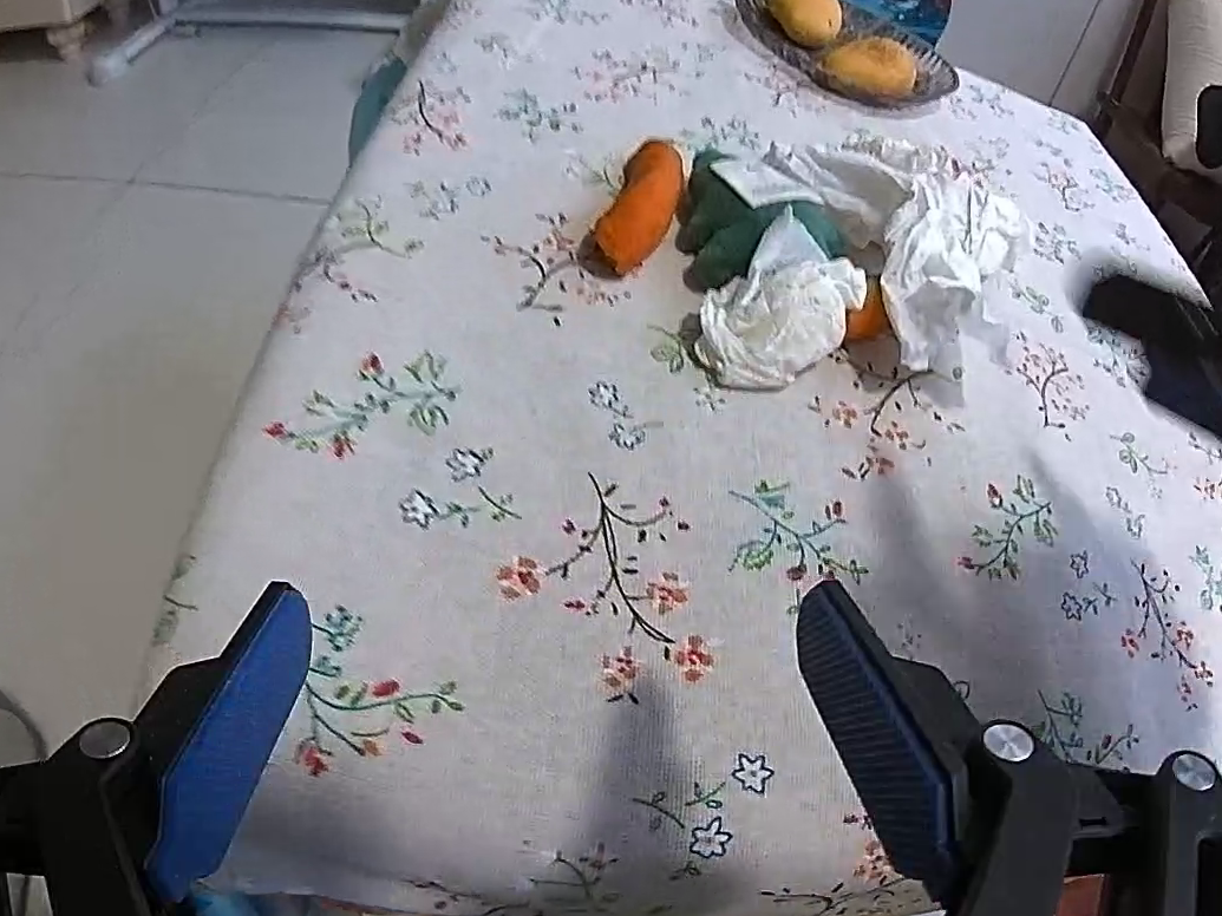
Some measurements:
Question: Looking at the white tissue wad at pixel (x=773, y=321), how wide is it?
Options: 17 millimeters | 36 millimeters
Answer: 36 millimeters

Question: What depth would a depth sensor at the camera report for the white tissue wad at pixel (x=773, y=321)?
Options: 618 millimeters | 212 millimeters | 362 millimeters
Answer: 212 millimeters

